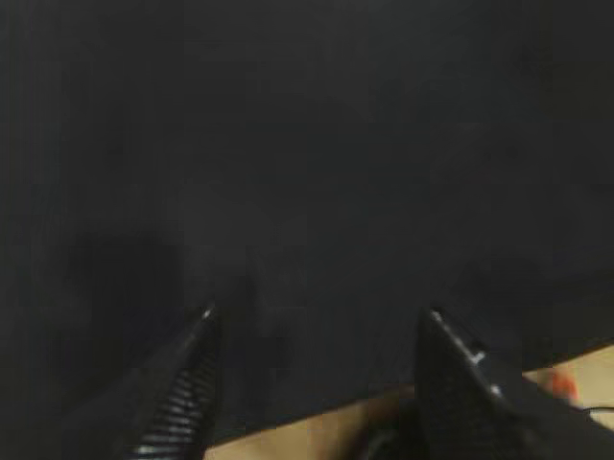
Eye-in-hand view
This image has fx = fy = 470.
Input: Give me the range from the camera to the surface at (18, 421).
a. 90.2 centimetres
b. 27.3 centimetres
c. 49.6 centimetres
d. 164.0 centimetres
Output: b
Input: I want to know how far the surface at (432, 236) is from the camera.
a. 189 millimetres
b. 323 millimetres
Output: b
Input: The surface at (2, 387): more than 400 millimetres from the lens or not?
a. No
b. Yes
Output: a
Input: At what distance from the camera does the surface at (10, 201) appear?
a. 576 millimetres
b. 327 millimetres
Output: b
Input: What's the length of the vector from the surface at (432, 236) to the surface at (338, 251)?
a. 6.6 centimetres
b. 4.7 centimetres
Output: a
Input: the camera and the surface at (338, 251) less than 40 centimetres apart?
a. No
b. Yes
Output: b
